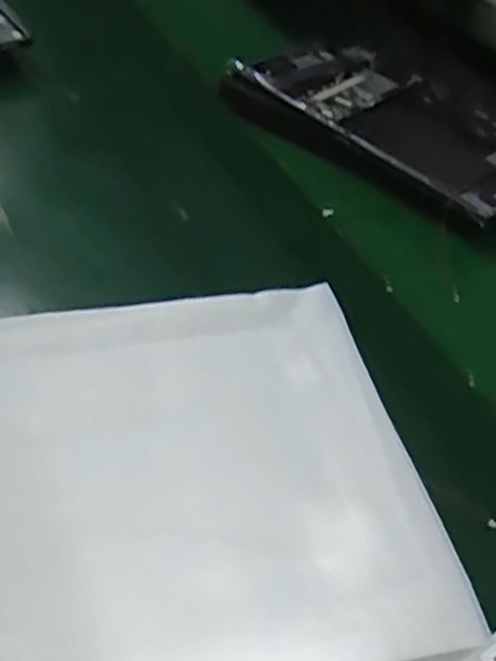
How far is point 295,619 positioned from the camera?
10.53 inches

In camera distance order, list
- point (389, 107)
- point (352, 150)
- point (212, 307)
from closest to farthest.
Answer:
point (212, 307)
point (352, 150)
point (389, 107)

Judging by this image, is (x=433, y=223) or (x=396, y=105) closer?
(x=433, y=223)

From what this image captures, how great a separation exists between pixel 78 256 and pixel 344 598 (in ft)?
1.419

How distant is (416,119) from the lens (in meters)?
0.564

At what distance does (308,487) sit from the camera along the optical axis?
1.012ft

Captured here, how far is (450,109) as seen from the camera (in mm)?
586

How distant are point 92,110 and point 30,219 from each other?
106 mm

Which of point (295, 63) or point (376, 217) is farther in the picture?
point (295, 63)

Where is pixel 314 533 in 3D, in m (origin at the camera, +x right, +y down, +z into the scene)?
(0.028, 0.085, 0.294)

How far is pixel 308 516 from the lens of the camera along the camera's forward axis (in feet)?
0.981

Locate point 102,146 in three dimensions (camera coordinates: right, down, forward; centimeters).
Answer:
(-11.5, -14.6, 56.3)

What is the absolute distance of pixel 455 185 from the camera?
1.655 ft

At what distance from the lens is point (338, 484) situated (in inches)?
12.21

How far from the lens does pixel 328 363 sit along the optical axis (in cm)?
35.8

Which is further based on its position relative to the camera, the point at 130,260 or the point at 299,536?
the point at 130,260

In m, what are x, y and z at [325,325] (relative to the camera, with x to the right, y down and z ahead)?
(0.041, -0.003, 0.375)

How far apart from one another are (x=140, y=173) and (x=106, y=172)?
3.0 cm

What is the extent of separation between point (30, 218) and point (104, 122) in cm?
10.2

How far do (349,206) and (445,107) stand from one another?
6.46 inches

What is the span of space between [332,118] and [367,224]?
11.2 centimetres

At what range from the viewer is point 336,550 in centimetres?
28.9

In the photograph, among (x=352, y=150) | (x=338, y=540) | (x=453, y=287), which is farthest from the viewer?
(x=352, y=150)
